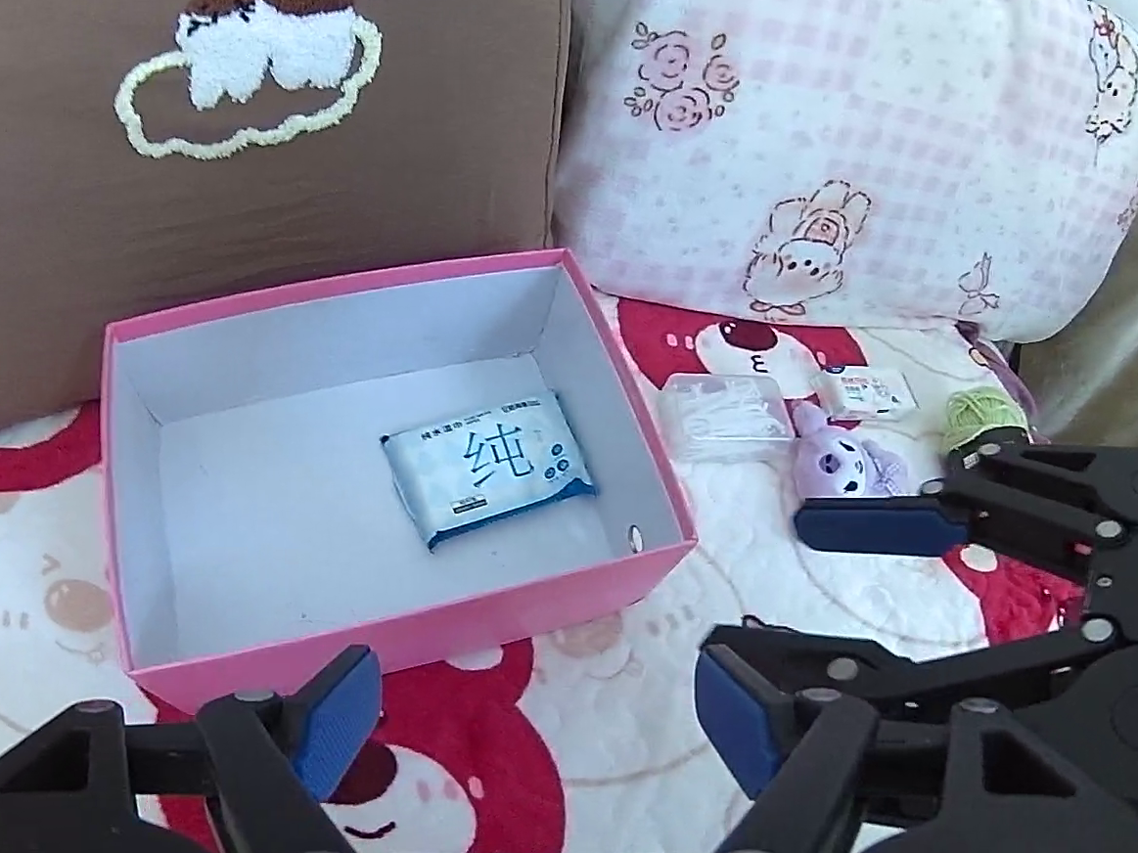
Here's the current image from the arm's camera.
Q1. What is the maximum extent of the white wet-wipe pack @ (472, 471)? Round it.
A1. The overall length of the white wet-wipe pack @ (472, 471) works out to 0.12 meters.

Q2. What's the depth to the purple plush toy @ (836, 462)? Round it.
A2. Along the camera's viewing axis, the purple plush toy @ (836, 462) is 0.49 meters out.

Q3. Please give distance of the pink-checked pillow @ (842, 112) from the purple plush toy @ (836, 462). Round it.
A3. A string stretched from the pink-checked pillow @ (842, 112) to the purple plush toy @ (836, 462) would measure 0.26 meters.

